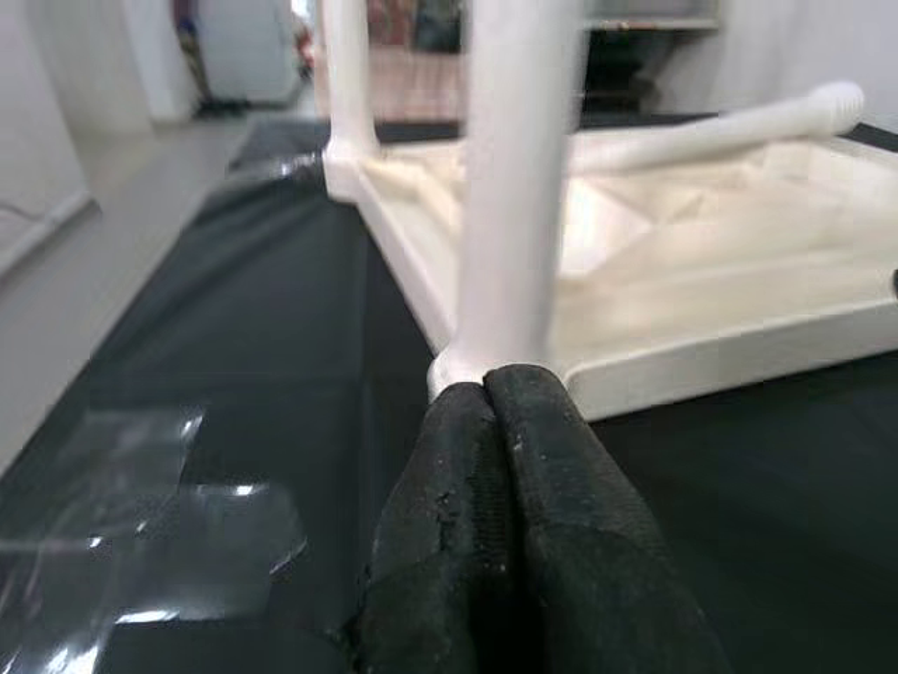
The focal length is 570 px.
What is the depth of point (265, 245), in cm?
41.3
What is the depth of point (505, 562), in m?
0.060
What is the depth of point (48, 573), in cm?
19.3
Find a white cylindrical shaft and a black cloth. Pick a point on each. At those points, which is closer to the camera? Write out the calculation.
White cylindrical shaft: at (525, 42), depth ≈ 16.5 cm
Black cloth: at (272, 322), depth ≈ 32.6 cm
Depths: 16.5 < 32.6
Closer to the camera: white cylindrical shaft
